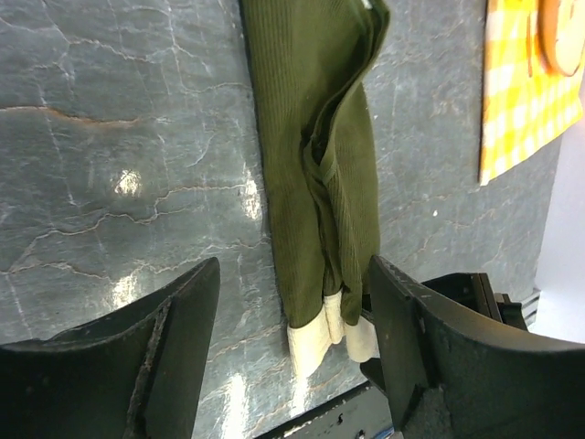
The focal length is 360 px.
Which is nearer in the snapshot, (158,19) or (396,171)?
(158,19)

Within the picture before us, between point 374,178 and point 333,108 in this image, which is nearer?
point 333,108

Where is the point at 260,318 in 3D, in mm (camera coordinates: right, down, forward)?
(-22, 59, 215)

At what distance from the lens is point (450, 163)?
0.35 meters

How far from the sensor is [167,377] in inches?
3.56

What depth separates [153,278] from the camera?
16.5 centimetres

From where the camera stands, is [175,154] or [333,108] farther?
[333,108]

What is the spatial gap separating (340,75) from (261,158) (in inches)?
2.70

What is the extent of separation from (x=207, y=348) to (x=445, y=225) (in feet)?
1.00

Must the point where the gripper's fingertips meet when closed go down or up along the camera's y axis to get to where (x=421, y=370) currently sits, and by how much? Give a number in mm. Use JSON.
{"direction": "down", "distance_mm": 18}

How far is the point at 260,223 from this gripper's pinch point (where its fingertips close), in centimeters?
5.9

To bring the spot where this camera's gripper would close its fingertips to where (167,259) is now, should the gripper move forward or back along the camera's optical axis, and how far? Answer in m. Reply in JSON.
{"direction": "forward", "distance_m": 0.019}

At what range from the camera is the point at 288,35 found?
170 mm

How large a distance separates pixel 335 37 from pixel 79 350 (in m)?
0.20

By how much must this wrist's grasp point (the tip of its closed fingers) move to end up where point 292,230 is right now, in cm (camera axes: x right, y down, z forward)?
(-0.1, -1.3, 5.7)

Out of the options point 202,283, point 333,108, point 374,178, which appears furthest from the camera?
point 374,178

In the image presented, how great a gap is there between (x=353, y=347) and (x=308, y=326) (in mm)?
47

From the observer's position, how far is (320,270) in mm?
225

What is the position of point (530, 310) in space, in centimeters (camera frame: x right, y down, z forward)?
(45.7, 17.6, 69.5)

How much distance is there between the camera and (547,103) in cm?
51.9

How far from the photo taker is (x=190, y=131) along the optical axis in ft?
0.54

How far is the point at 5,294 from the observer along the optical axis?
0.13 meters

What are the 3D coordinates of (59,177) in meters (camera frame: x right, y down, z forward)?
(-0.089, -0.016, 0.133)

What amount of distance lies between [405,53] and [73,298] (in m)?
0.27

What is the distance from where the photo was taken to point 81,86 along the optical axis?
0.437ft

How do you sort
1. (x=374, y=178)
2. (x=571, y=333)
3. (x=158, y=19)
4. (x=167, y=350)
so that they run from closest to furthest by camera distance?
(x=167, y=350)
(x=158, y=19)
(x=374, y=178)
(x=571, y=333)

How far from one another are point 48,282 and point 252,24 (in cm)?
14.2
